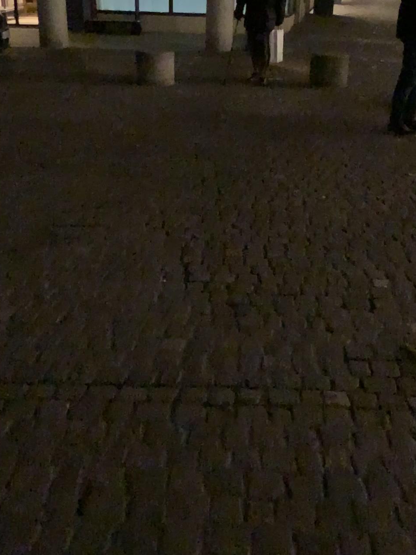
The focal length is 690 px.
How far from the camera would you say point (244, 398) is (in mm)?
2224

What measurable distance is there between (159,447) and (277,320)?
0.91 meters

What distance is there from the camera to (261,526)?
67.1 inches

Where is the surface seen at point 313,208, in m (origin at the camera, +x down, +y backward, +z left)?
(-0.40, -4.05, -0.62)

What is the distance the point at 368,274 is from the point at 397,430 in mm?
1201

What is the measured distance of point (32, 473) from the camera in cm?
187

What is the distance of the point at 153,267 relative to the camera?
10.5ft

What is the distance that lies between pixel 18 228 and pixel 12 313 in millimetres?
1014

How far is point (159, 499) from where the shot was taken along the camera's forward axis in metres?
1.79

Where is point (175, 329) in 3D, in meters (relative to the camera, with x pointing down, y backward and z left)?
(0.20, -2.64, 0.12)

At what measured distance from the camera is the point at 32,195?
4178 mm

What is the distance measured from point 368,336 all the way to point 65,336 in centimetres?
114

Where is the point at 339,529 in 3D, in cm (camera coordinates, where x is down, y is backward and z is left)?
(61, -170, -32)

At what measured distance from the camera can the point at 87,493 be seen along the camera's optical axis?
1.81m

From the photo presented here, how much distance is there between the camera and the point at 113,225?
371 centimetres

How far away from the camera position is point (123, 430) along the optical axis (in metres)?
2.05
